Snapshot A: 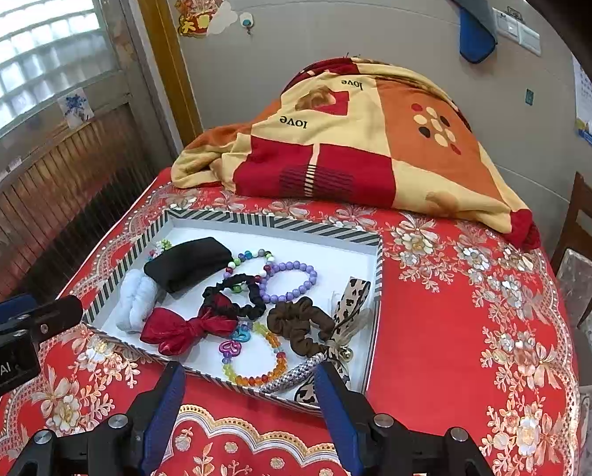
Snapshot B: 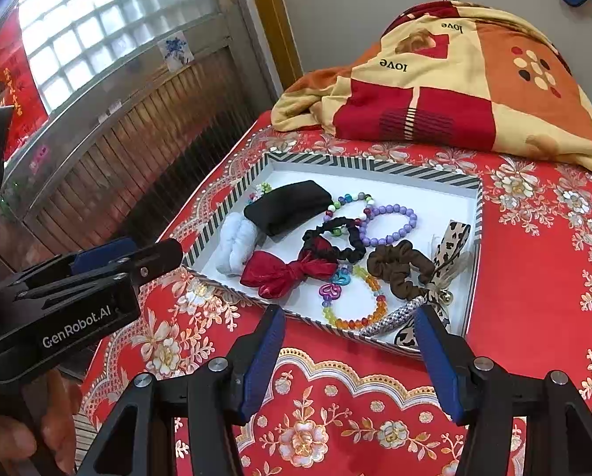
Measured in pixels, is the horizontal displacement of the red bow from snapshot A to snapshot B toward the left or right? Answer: Right.
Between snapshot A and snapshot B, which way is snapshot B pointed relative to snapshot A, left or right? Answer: Left.
